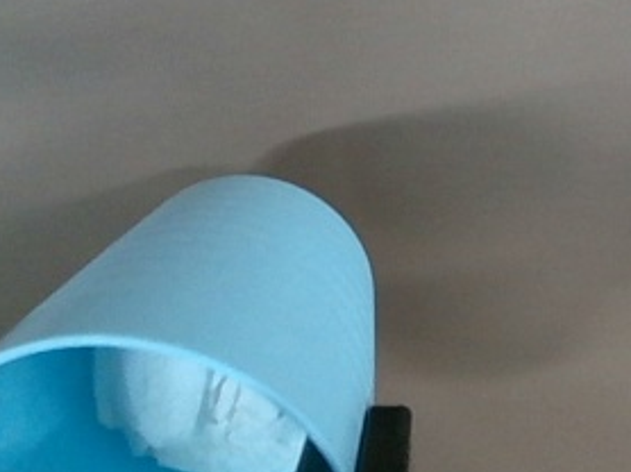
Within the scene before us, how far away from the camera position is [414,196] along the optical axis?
0.765 feet

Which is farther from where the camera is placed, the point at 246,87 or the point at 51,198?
the point at 51,198

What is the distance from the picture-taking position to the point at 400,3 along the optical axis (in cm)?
21.1

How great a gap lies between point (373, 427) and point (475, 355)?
0.103m

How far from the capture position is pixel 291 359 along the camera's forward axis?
14.4 cm

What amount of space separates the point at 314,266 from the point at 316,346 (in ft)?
0.085

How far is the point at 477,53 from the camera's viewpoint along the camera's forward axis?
0.700 ft

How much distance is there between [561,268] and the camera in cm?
23.6

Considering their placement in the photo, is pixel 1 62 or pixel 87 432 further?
pixel 1 62

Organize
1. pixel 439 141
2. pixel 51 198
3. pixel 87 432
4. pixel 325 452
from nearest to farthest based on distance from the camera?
pixel 325 452 < pixel 87 432 < pixel 439 141 < pixel 51 198

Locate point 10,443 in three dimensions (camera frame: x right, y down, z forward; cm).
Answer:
(-5.8, 3.9, 18.2)

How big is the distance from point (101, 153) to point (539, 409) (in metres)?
0.142

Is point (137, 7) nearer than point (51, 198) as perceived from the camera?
Yes

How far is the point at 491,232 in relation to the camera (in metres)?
0.234

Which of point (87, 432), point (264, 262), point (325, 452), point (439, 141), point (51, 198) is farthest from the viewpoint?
point (51, 198)

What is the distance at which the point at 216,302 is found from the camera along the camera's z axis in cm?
14.9

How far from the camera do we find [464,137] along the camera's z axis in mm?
224

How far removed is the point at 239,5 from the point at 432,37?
0.160ft

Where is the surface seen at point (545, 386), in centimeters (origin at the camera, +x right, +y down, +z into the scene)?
(6.6, 4.3, 25.3)

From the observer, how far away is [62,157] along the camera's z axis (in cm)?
24.2

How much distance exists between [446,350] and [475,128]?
67 mm

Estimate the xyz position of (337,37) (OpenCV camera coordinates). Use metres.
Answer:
(0.005, -0.050, 0.217)
